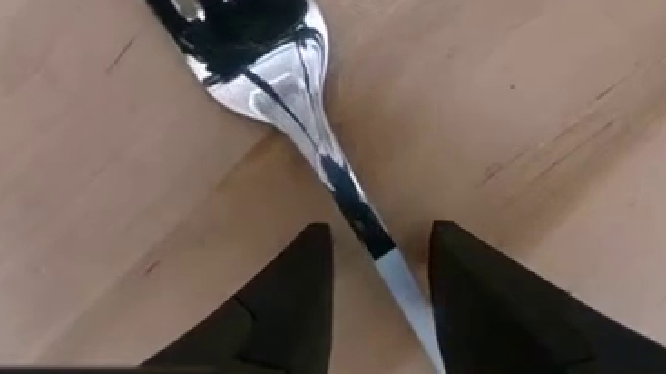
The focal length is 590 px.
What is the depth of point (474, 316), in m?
0.08
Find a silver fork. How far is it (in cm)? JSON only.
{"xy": [249, 37], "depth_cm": 10.1}
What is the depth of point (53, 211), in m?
0.10
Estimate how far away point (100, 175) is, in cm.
10.3
